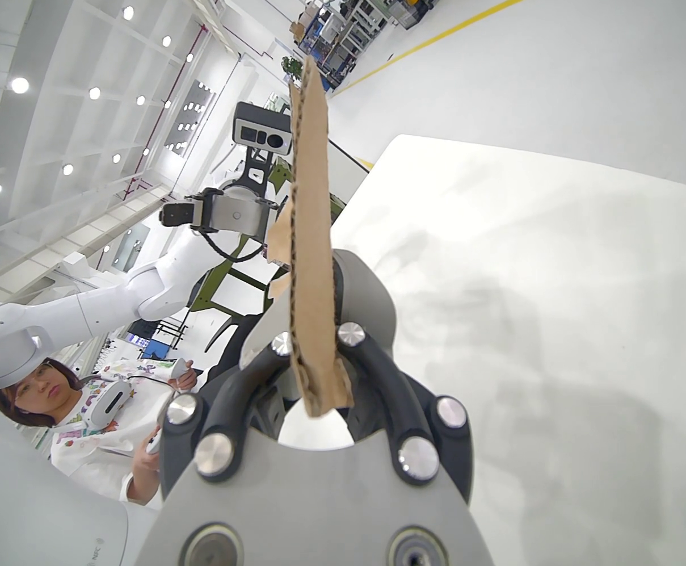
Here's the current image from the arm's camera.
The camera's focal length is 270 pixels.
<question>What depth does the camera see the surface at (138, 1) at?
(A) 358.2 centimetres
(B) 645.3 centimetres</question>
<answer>A</answer>
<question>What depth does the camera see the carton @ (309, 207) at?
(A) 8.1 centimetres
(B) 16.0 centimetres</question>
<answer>A</answer>
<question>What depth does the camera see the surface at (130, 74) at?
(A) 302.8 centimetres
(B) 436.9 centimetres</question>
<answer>B</answer>
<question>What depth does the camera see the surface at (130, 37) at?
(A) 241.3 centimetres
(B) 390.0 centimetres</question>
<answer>B</answer>
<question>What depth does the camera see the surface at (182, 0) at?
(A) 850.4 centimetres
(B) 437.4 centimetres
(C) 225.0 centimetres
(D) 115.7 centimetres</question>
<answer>B</answer>
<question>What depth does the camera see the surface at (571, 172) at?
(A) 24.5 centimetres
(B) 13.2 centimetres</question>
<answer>A</answer>
